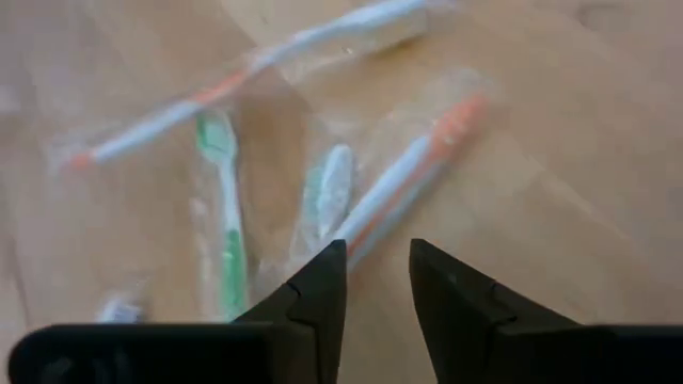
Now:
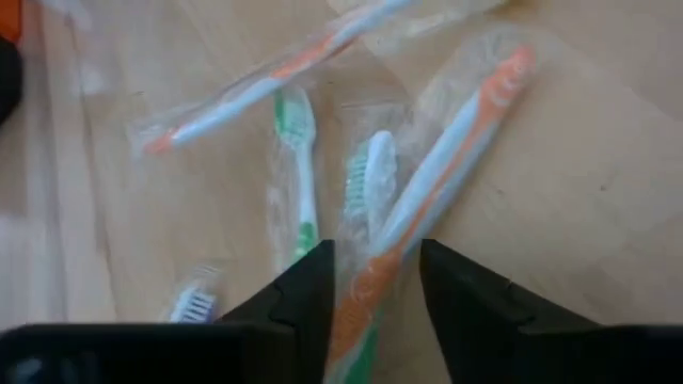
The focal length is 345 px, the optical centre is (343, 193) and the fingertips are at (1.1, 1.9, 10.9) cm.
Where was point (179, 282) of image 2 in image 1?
[101, 295]
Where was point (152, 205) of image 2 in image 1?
[69, 222]
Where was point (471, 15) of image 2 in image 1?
[364, 54]
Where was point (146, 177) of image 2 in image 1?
[62, 194]
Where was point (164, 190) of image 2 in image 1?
[84, 206]
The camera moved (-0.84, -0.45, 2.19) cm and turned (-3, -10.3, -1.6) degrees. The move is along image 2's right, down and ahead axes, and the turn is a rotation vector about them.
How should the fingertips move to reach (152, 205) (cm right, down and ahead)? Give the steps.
Same point in image 1: (69, 222)
Lens distortion: small
Without the rotation = (69, 222) rotated by (3, 10.3, 1.6) degrees = (158, 196)
Disparity in y = 196 - 205 = -9 px, too small to triangulate
Depth ~ 19.9 cm
Right of the camera = (x - centre x) * depth / focal length = (152 - 343) * 19.9 / 345 = -11.0 cm
Down from the camera = (y - centre y) * depth / focal length = (205 - 193) * 19.9 / 345 = 0.7 cm
Offset = (right, down, depth) - fingertips = (-11.0, 0.7, 19.9) - (1.1, 1.9, 10.9) = (-12.1, -1.2, 9.0) cm
Between the fingers? no
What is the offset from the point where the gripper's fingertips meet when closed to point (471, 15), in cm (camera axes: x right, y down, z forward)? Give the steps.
Same point in image 1: (364, 54)
Lens distortion: small
Without the rotation = (364, 54) rotated by (3, 10.3, 1.6) degrees = (433, 30)
Disparity in x = 433 - 471 = -38 px
Pixels from centre = 433 - 343 = 90 px
Depth = (focal length * move right - pixels from centre * move ahead) / disparity = (345 * (-0.84) - 90 * 2.19) / (-38) = (-289.8 - 197.1) / (-38) = -486.9 / (-38) = 12.8 cm
Right of the camera = (x - centre x) * depth / focal length = (471 - 343) * 12.8 / 345 = 4.7 cm
Down from the camera = (y - centre y) * depth / focal length = (15 - 193) * 12.8 / 345 = -6.6 cm
Offset = (right, down, depth) - fingertips = (4.7, -6.6, 12.8) - (1.1, 1.9, 10.9) = (3.6, -8.5, 1.9) cm
Between the fingers? no
